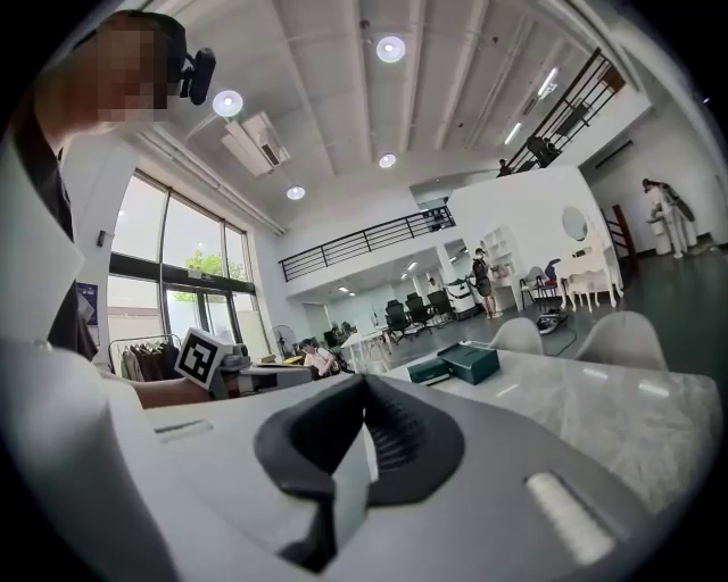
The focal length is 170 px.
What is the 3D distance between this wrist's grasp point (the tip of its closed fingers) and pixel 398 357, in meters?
3.529

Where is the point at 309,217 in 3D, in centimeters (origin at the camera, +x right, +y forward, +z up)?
(-193.8, 549.8, 247.9)

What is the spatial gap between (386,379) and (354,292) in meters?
6.506

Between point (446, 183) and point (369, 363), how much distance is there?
259.01 inches

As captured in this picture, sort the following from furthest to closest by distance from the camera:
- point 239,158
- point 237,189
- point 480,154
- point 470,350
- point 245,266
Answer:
point 480,154 → point 245,266 → point 237,189 → point 239,158 → point 470,350

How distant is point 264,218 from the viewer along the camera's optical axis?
464.1 cm

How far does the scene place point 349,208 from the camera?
5399 millimetres

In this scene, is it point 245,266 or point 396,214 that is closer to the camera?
point 245,266

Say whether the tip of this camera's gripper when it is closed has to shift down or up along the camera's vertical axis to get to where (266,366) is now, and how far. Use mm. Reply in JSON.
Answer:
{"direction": "down", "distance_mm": 79}

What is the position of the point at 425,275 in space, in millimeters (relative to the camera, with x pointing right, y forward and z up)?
(2170, 6036, 507)

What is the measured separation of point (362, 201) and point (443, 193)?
304.5 centimetres

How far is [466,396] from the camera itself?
1.566 feet

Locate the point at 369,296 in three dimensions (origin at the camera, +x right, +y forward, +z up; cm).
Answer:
(10.4, 628.0, -24.2)

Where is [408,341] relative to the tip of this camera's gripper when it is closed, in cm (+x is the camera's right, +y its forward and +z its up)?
(109.0, 408.5, -127.2)

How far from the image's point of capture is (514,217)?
9.323 feet

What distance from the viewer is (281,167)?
4.101m

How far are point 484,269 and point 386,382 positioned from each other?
197.86 inches

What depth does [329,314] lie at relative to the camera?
6.372 meters

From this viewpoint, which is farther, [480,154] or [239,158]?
[480,154]

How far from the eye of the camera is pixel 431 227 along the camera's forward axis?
17.172ft

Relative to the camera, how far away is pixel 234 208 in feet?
12.106

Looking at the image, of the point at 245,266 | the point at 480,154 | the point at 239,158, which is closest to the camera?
the point at 239,158

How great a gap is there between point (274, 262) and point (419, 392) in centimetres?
604.5

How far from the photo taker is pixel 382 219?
5.309 meters

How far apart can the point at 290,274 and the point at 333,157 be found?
13.344 ft

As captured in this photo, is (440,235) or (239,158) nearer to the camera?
(239,158)

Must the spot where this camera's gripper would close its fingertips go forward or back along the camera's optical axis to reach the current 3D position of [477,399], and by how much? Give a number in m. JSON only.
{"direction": "forward", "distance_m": 0.330}
